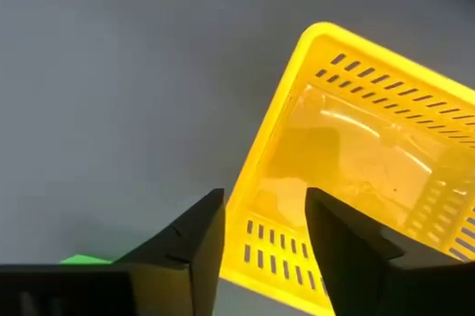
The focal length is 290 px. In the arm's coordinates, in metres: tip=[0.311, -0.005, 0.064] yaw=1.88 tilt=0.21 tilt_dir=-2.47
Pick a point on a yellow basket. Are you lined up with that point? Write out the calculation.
Yellow basket: pixel (382, 134)
Going straight down, the gripper lands at: (270, 169)
Gap right in the picture ≈ 0.066 m
Gap up in the picture ≈ 0.022 m
Picture right, in the arm's axes = (cos(yaw), sin(yaw)) = (cos(1.88), sin(1.88)) = (-0.304, 0.953)
Picture up, in the arm's axes = (-sin(yaw), cos(yaw)) = (-0.953, -0.304)
Move = gap right × picture right + gap up × picture up = 0.066 × (-0.304, 0.953) + 0.022 × (-0.953, -0.304) = (-0.041, 0.056) m
Target = tip + move = (0.311, -0.005) + (-0.041, 0.056) = (0.270, 0.051) m
Length of the move = √((-0.041)² + 0.056²) = 0.069 m
Lined up (within 0.02 m)? 0.069 ≥ 0.02, so no
